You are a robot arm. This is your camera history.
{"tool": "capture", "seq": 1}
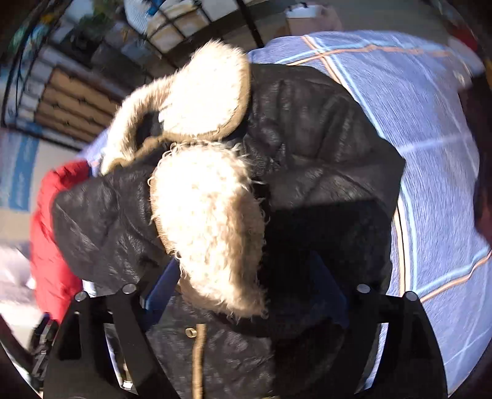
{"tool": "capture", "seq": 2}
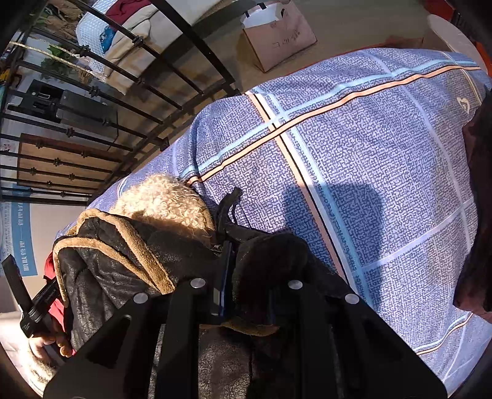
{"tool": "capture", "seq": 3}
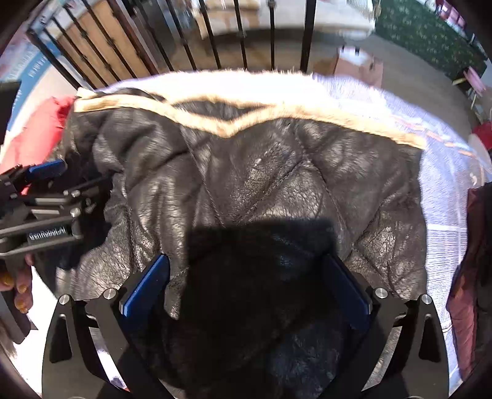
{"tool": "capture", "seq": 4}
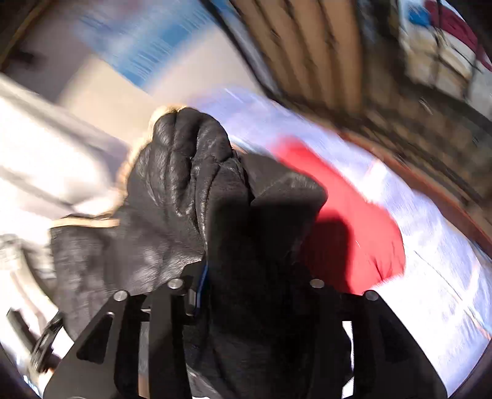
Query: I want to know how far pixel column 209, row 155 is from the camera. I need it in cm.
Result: 14.2 centimeters
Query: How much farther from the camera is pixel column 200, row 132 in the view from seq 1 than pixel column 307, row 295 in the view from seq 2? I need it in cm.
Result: 8.6 centimeters
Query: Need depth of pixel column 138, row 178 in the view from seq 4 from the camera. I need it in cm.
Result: 16.5 centimeters
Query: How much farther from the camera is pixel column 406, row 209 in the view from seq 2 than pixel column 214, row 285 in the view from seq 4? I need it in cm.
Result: 3.3 centimeters
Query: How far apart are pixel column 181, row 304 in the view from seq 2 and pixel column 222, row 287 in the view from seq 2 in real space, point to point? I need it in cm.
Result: 2.0 centimeters
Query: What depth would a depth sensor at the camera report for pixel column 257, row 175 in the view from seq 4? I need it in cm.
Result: 13.3 centimeters
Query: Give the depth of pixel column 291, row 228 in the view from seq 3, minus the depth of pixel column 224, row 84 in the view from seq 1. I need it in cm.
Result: -4.3 centimeters
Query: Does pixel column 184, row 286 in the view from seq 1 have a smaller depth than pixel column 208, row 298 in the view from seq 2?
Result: nope
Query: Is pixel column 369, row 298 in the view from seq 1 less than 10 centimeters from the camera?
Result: yep
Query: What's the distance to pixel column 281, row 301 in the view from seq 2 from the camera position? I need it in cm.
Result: 7.2 centimeters
